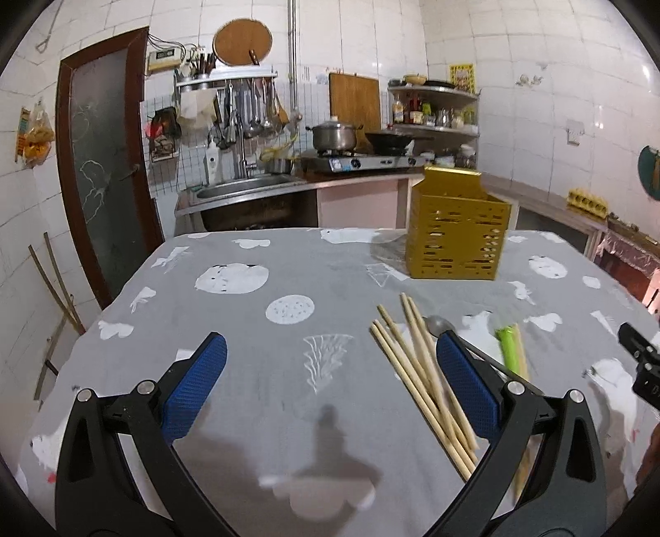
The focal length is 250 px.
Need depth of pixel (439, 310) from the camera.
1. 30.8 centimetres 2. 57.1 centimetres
1.
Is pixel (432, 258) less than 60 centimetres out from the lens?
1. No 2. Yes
2.
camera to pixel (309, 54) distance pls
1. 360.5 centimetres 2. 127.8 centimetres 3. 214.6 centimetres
2.
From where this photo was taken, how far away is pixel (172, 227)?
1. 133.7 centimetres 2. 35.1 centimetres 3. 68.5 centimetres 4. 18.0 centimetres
1.
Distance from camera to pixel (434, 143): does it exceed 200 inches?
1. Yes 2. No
2.
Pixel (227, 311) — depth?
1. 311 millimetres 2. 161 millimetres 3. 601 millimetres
1.
